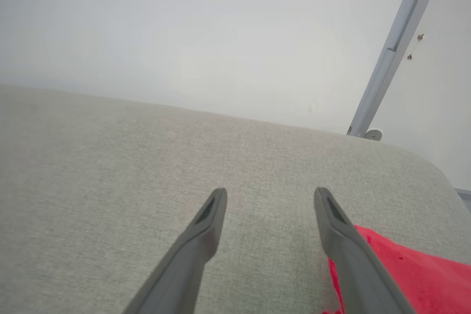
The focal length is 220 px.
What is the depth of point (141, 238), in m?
0.183
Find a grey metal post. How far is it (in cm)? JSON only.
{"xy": [388, 57], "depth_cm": 42.0}
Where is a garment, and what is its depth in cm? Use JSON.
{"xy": [426, 274], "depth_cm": 14.3}
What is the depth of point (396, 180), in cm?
28.3
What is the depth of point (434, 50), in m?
0.408
